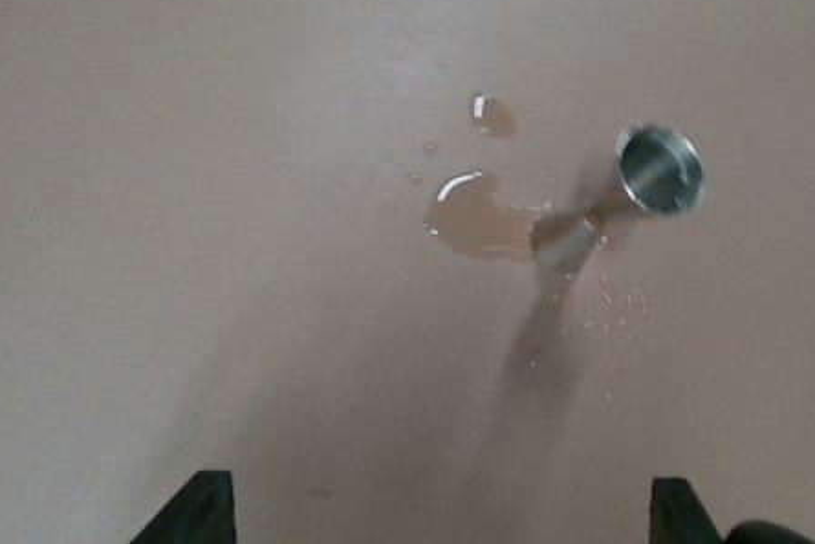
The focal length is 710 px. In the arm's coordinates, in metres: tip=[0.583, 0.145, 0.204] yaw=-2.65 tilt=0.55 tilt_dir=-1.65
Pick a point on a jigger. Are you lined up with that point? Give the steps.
Jigger: pixel (654, 182)
Going straight down, the gripper lands at: (336, 515)
Offset right in the picture: about 0.132 m
Offset up in the picture: about 0.149 m
Picture right, in the arm's axes = (cos(yaw), sin(yaw)) = (cos(-2.65), sin(-2.65)) = (-0.882, -0.472)
Picture up, in the arm's axes = (-sin(yaw), cos(yaw)) = (0.472, -0.882)
Move = offset right * picture right + offset up * picture up = 0.132 * (-0.882, -0.472) + 0.149 * (0.472, -0.882) = (-0.046, -0.194) m
New position = tip + move = (0.583, 0.145) + (-0.046, -0.194) = (0.537, -0.049) m
Length of the move = sqrt((-0.046)^2 + (-0.194)^2) = 0.199 m
Lined up (within 0.02 m)? 0.199 >= 0.02, so no
